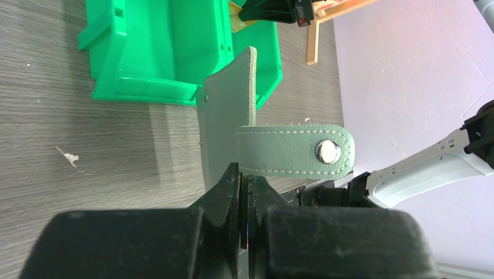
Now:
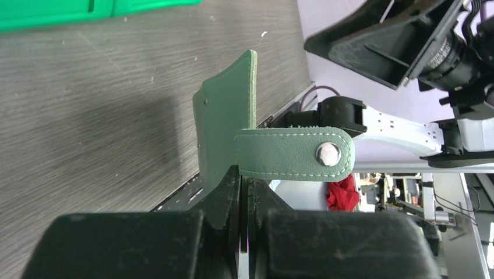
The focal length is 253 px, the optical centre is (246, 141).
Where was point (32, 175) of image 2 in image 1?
[144, 175]
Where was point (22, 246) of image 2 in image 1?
hidden
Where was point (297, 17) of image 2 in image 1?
[340, 110]
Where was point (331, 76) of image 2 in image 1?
[368, 164]
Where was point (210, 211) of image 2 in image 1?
on the gripper
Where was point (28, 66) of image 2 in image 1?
[160, 115]
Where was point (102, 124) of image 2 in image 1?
[185, 156]
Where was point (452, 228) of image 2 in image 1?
out of view
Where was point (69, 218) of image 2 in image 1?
on the gripper
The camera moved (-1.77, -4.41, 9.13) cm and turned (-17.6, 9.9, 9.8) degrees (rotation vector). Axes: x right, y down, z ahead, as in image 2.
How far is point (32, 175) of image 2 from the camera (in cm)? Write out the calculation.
Match in image 1: (144, 175)
Lens distortion: small
Without the rotation = (144, 175) rotated by (17.6, -9.9, -9.8) degrees = (91, 119)
Disparity in x = 91 − 32 = 59 px
Pixels from centre = 91 − 246 = -155 px
Depth = (focal length × move right − pixels from centre × move ahead) ÷ disparity = (253 × (-1.77) − (-155) × 9.13) ÷ 59 = (-447.81 − (-1415.15)) ÷ 59 = 967.34 ÷ 59 = 16.4 cm
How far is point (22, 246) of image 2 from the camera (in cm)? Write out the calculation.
Match in image 1: hidden, so can't triangulate
Estimated depth ≈ 15.7 cm
